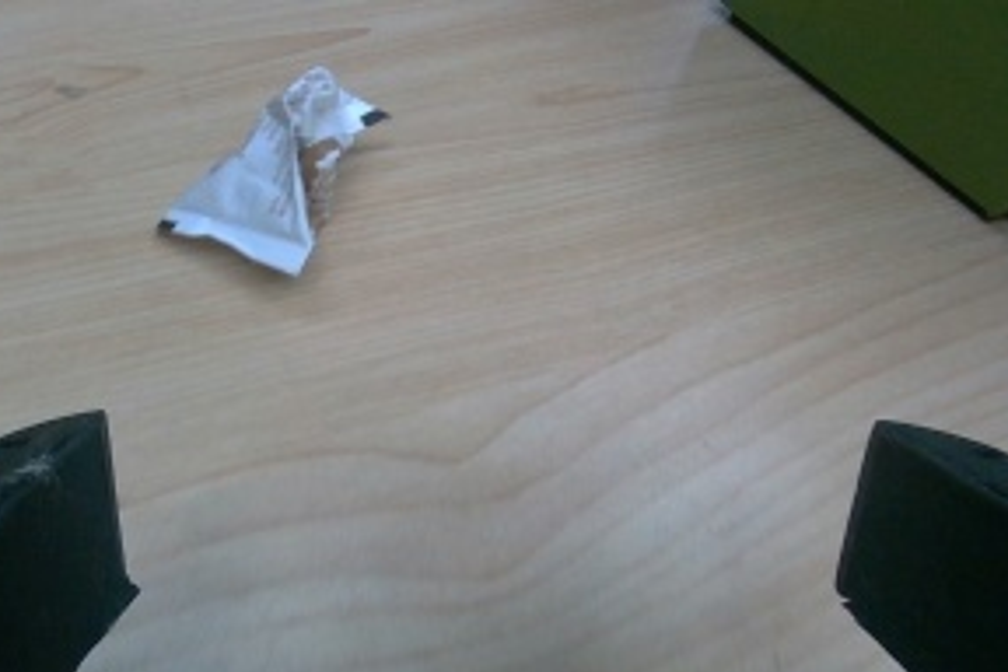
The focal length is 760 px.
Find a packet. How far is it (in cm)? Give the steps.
Pixel: (257, 204)
Opposite edges: (232, 243), (327, 72)
Span in the image = √((327 − 232)² + (243 − 72)²) = 196 px
Real span ≈ 4.7 cm
Depth = focal length × real span / span in the image = 760 × 4.7 / 196 = 18.2 cm
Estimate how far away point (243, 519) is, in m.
0.14
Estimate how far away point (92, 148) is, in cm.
21.1
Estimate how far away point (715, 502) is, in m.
0.15
